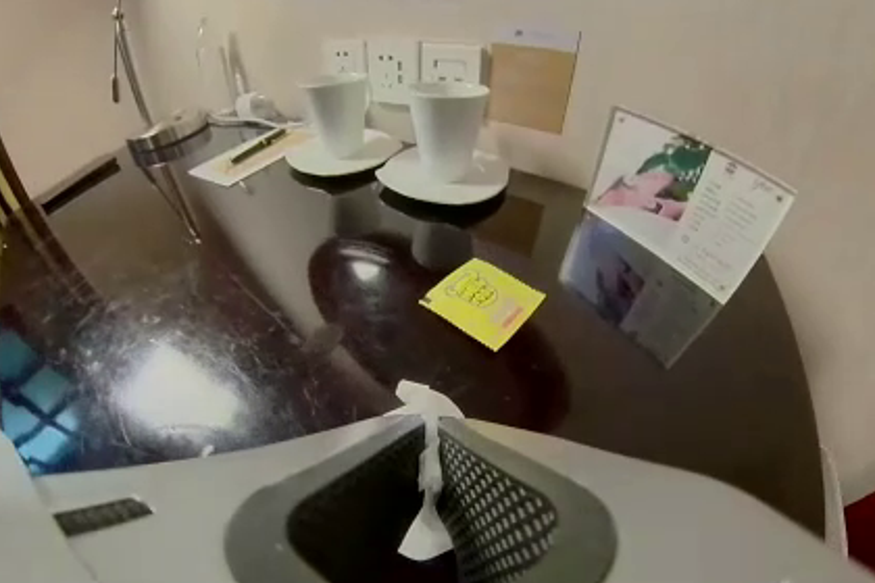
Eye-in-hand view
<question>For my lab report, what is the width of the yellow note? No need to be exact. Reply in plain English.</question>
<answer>Looks like 0.06 m.</answer>
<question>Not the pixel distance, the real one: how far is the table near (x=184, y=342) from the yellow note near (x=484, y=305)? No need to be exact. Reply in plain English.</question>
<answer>Estimated: 0.21 m.</answer>
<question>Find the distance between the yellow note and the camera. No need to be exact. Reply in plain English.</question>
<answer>Depth: 0.21 m.</answer>
